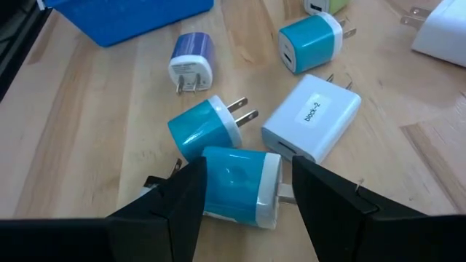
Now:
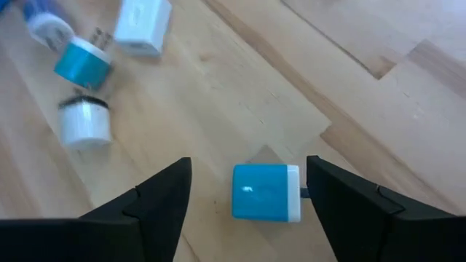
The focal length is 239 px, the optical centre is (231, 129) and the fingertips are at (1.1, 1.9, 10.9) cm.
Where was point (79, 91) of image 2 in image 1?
[179, 162]
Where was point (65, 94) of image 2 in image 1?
[164, 152]
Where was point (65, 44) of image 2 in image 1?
[199, 97]
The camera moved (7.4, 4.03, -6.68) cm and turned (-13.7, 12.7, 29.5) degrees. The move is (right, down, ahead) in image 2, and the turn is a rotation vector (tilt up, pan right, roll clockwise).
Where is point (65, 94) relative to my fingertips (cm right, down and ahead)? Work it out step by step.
In image 1: (164, 152)
Lens distortion: small
With the camera's turn undone = (164, 152) rotated by (13.7, -12.7, -29.5) degrees = (113, 143)
Parallax in y = 143 - 94 = 49 px
Pixels from centre = 143 - 129 = 14 px
Depth = (focal length * move down - pixels from centre * move ahead) / parallax = (239 * 4.03 - 14 * (-6.68)) / 49 = (963.17 - (-93.52)) / 49 = 1056.69 / 49 = 21.6 cm
Right of the camera ≈ -15.2 cm
Down from the camera ≈ -3.3 cm
From the fingertips = (right, down, depth) - fingertips = (-15.2, -3.3, 21.6) - (1.1, 1.9, 10.9) = (-16.3, -5.2, 10.7) cm
Between the fingers? no
